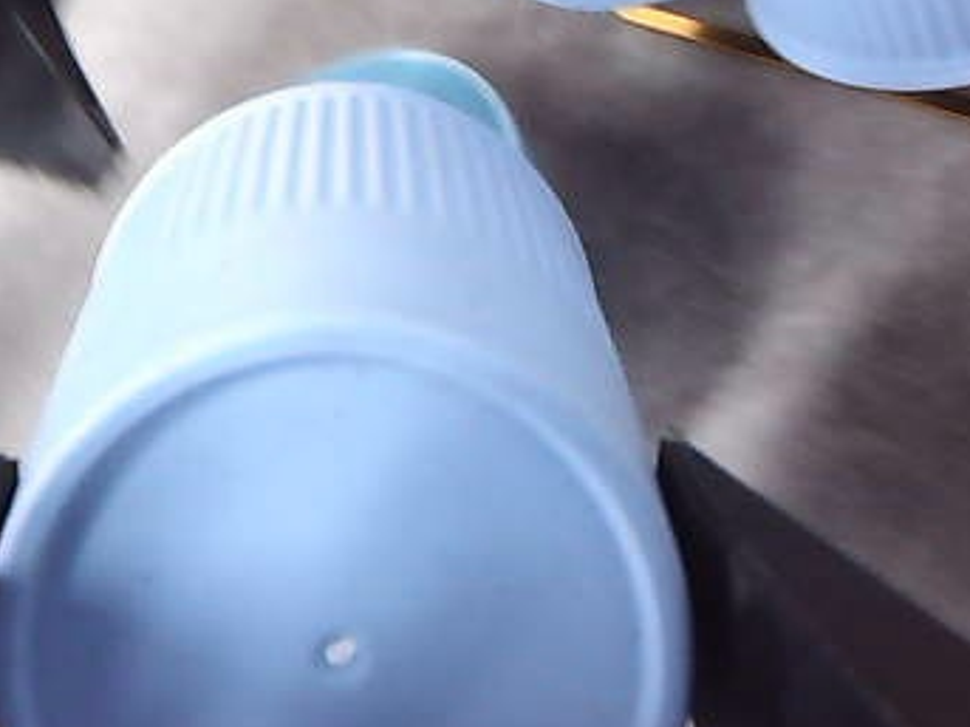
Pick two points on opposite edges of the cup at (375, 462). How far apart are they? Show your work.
Real span: about 4.8 cm
Edges: (26, 462), (649, 462)
Apparent span = 649 - 26 = 623 px
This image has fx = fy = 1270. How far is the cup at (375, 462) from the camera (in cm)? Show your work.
Distance = focal length * real span / apparent span = 1270 * 4.8 / 623 = 9.8 cm
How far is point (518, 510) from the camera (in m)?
0.10
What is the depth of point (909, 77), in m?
0.24
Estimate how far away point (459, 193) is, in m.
0.12
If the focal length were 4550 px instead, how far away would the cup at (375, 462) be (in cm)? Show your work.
Distance = focal length * real span / apparent span = 4550 * 4.8 / 623 = 35.1 cm
